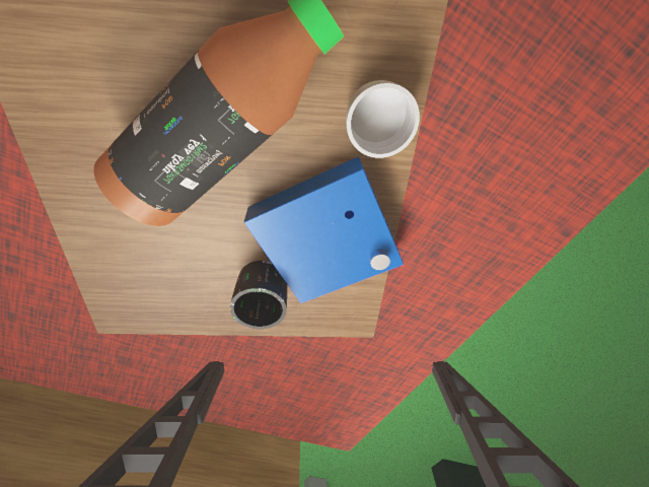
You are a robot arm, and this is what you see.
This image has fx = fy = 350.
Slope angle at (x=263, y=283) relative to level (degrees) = 90 degrees
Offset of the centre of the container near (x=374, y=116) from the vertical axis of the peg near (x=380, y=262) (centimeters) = 10.3 centimeters
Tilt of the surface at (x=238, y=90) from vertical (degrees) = 86 degrees
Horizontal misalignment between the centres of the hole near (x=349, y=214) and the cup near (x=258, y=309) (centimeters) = 10.6 centimeters
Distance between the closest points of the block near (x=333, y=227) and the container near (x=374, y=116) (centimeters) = 0.9 centimeters
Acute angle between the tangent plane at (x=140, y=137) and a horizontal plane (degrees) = 42 degrees
